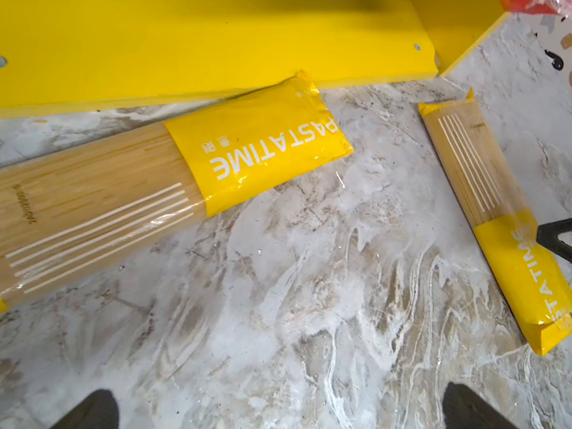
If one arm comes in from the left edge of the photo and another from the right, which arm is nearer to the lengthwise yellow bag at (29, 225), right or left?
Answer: left
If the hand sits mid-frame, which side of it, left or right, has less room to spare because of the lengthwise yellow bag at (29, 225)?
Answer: left
